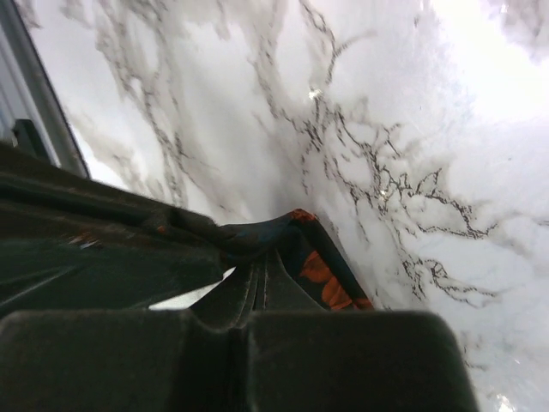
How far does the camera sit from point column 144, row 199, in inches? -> approximately 3.6 in
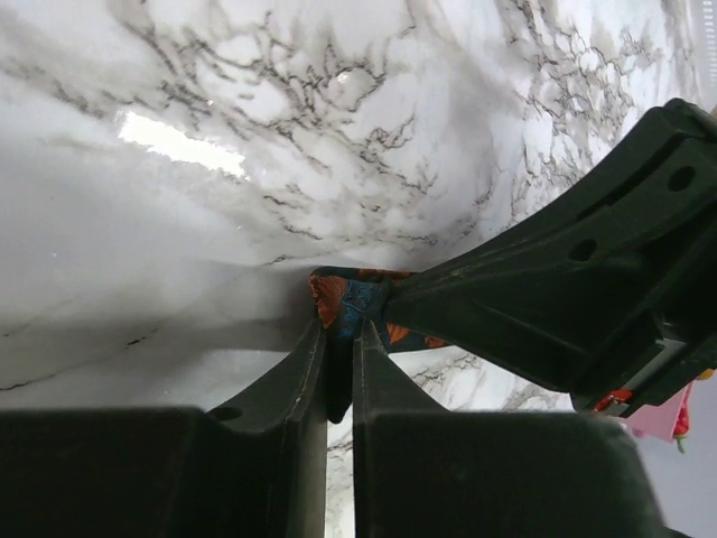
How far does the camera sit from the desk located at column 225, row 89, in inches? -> approximately 5.1 in
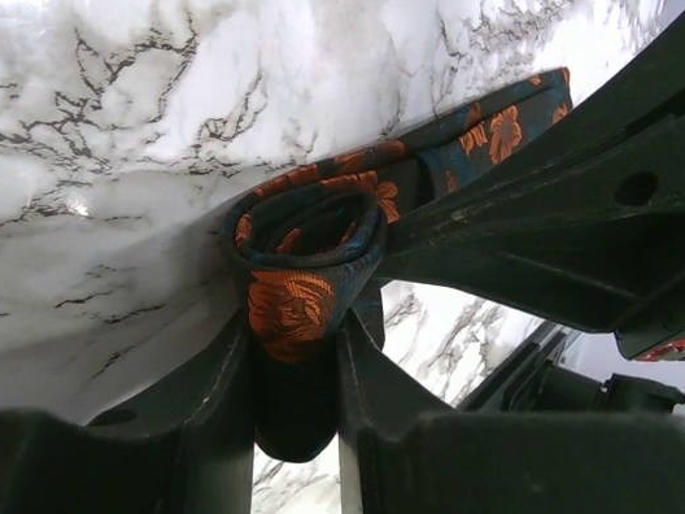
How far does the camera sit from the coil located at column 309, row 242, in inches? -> approximately 5.7 in
